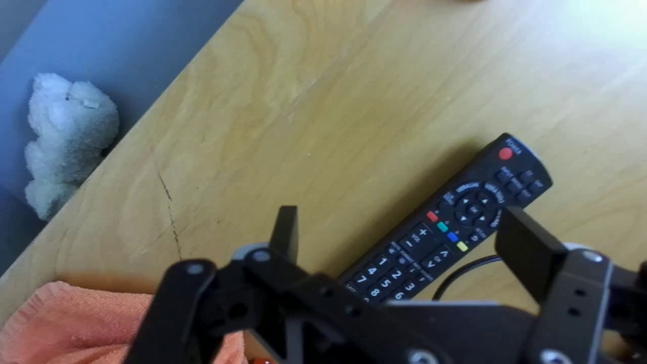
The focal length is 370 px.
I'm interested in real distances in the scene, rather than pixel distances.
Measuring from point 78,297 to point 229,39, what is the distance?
23.2cm

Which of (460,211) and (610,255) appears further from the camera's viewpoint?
(610,255)

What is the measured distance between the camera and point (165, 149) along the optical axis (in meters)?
0.274

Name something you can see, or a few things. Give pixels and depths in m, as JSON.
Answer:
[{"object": "fluffy white toy", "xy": [71, 136], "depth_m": 0.465}]

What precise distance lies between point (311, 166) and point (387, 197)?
0.207 ft

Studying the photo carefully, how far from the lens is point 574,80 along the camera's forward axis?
0.256 meters

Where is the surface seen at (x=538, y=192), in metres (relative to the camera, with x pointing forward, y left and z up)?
(0.252, -0.144, -0.006)

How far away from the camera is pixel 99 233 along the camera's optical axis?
0.969 feet

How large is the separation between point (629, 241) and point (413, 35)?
235 millimetres

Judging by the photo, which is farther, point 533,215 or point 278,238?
point 533,215

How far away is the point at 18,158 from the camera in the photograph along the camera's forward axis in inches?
21.83

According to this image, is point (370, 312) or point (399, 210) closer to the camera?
point (370, 312)

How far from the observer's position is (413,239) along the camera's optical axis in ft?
0.878

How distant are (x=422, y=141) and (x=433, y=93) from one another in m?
0.035

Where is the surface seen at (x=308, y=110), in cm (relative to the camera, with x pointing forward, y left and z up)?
(26.4, 1.3, 5.3)

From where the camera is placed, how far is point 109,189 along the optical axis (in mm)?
284

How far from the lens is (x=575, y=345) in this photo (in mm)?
72

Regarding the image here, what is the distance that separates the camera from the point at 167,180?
281 mm
